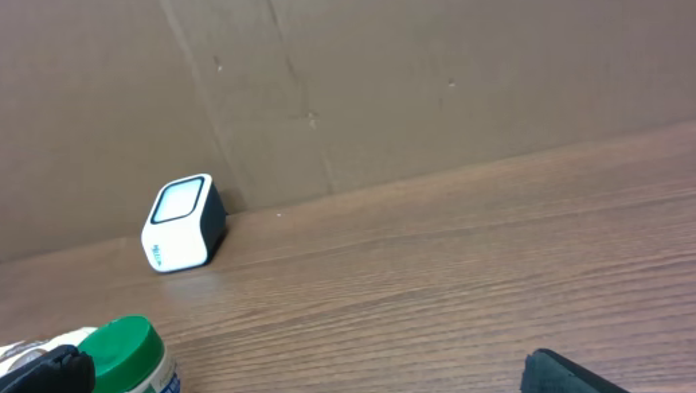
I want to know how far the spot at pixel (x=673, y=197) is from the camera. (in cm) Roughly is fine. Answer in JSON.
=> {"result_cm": 42}
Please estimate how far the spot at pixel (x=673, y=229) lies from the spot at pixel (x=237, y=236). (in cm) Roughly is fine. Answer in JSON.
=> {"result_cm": 49}
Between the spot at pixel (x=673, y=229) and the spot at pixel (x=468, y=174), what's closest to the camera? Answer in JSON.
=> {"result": "spot at pixel (x=673, y=229)"}
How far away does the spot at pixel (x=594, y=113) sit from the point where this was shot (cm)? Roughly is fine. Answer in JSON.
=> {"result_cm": 56}
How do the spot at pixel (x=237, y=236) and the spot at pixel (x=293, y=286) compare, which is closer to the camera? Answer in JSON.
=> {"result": "spot at pixel (x=293, y=286)"}
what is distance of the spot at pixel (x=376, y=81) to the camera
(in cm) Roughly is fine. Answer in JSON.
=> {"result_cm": 58}
